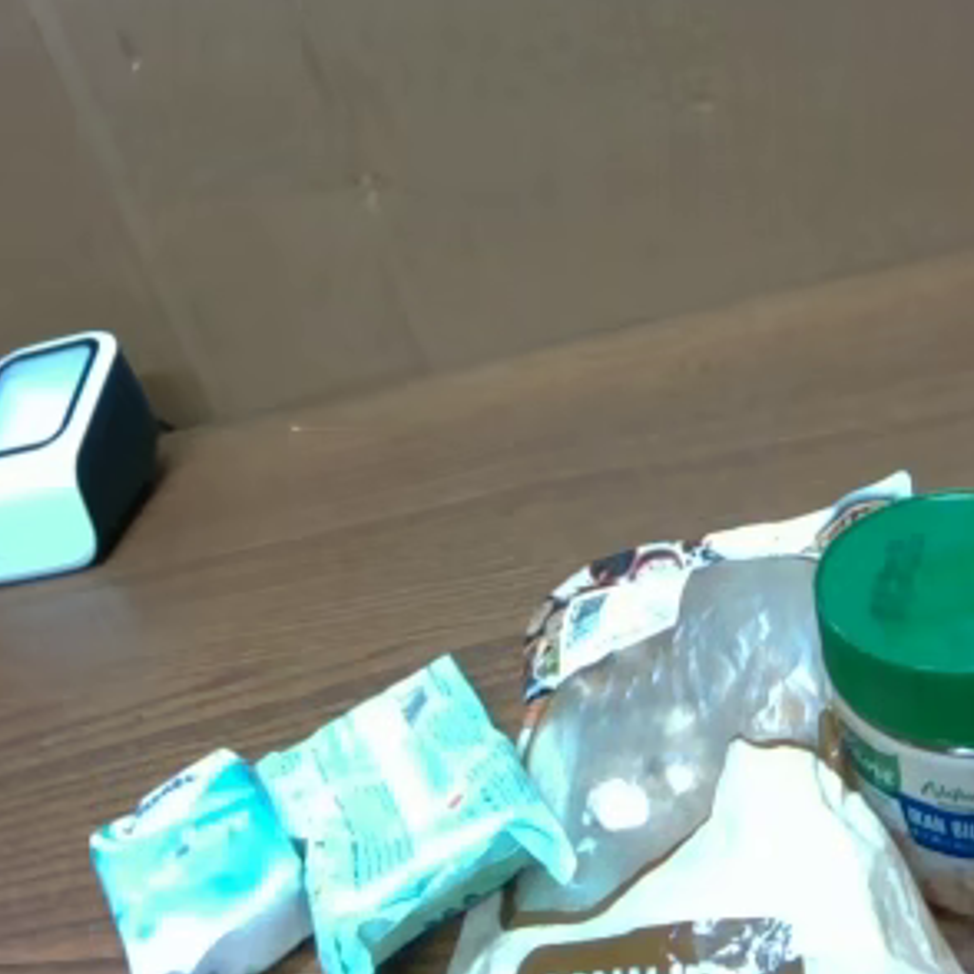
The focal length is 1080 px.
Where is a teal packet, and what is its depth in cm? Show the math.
Pixel: (422, 823)
Opposite edges: (305, 877), (517, 760)
Apparent size = √((517 − 305)² + (877 − 760)²) = 242 px
Actual size ≈ 6.7 cm
Depth = focal length × actual size ÷ apparent size = 1080 × 6.7 ÷ 242 = 29.9 cm
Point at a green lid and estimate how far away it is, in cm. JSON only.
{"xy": [965, 578], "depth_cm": 24.3}
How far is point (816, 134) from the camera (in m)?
0.563
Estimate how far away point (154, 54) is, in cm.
58.7
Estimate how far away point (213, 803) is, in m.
0.328
